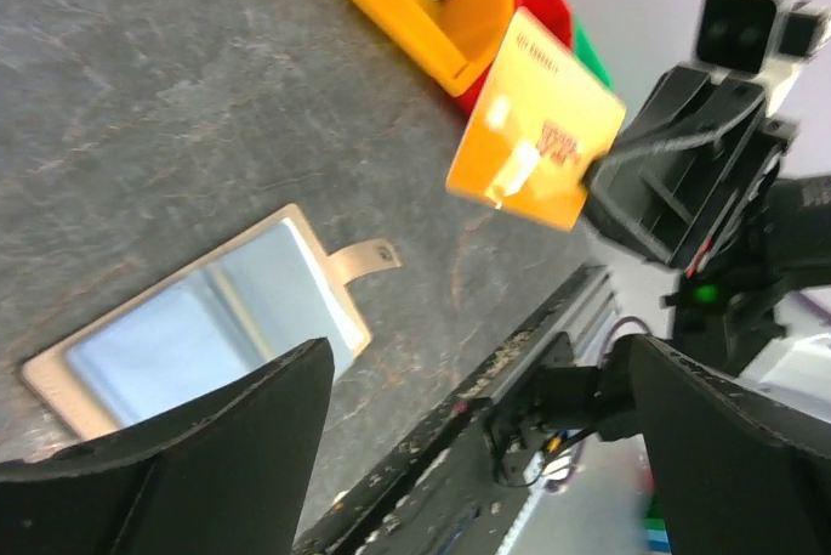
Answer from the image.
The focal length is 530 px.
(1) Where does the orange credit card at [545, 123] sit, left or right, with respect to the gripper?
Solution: Right
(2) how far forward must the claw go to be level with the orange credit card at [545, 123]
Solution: 7.4 cm
